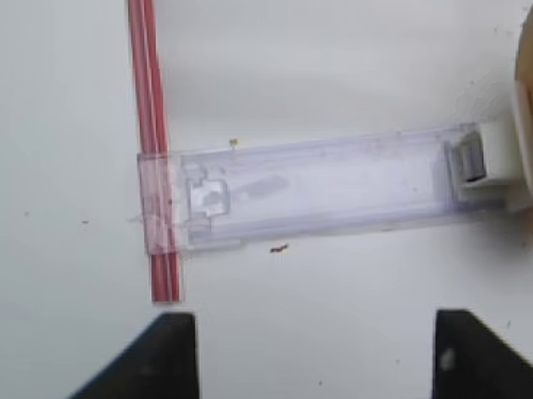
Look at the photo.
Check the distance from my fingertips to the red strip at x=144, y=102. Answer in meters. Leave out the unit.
0.187

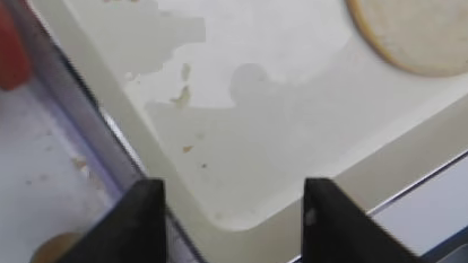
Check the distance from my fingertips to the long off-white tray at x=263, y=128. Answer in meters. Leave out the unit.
0.123

